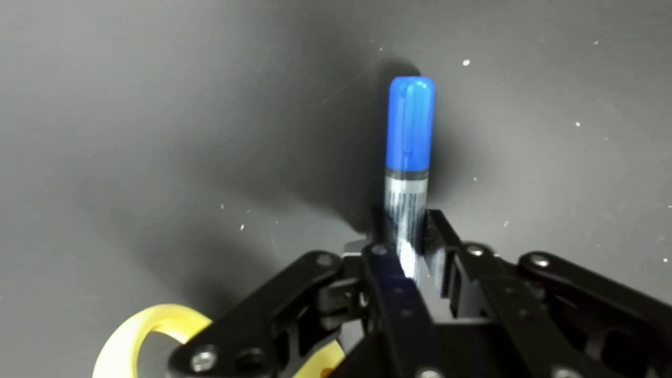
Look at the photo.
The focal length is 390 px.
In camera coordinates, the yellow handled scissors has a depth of 5 in.
